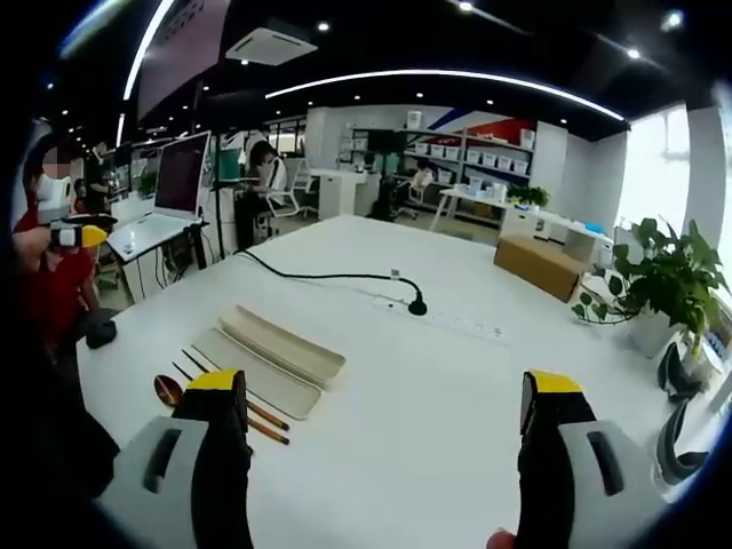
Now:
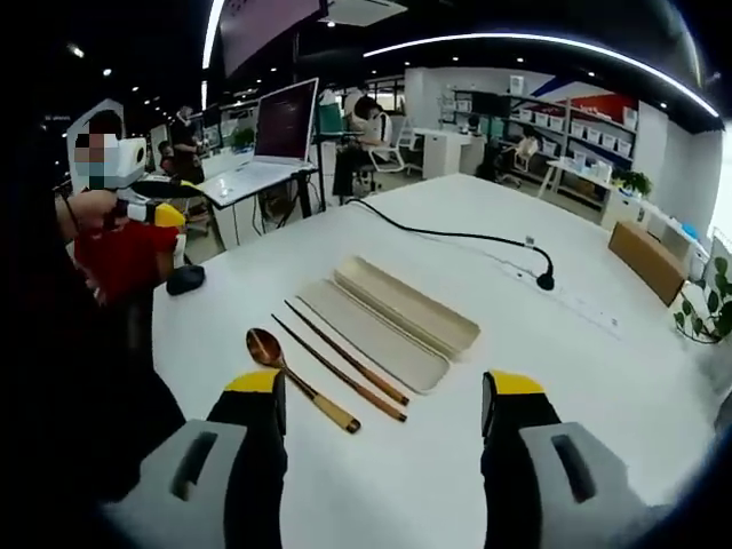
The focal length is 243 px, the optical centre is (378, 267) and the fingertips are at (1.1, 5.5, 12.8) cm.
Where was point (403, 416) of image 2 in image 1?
[286, 440]
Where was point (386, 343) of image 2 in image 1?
[266, 380]
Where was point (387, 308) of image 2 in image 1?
[264, 350]
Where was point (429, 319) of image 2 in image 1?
[301, 356]
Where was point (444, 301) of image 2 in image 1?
[313, 339]
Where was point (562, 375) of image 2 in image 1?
[433, 389]
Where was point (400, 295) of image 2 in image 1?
[276, 337]
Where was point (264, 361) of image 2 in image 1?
[170, 403]
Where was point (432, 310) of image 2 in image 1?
[303, 348]
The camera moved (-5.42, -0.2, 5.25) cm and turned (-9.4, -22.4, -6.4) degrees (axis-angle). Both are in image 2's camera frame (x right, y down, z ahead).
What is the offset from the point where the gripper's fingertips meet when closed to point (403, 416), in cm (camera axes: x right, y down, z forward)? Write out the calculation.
In image 1: (286, 440)
Lens distortion: too large to triangulate
Estimated depth ≈ 20.5 cm
Right of the camera ≈ 2.4 cm
Down from the camera ≈ 14.8 cm
From the fingertips = (right, down, depth) - fingertips = (2.4, 14.8, 20.5) - (1.1, 5.5, 12.8) = (1.3, 9.3, 7.7) cm
If I closed now, would that point be between the fingertips? no
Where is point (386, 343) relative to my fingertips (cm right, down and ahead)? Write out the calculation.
In image 1: (266, 380)
Lens distortion: too large to triangulate
Estimated depth ≈ 28.7 cm
Right of the camera ≈ 0.9 cm
Down from the camera ≈ 9.4 cm
From the fingertips = (right, down, depth) - fingertips = (0.9, 9.4, 28.7) - (1.1, 5.5, 12.8) = (-0.2, 3.9, 15.9) cm
If I closed now, would that point be between the fingertips? no
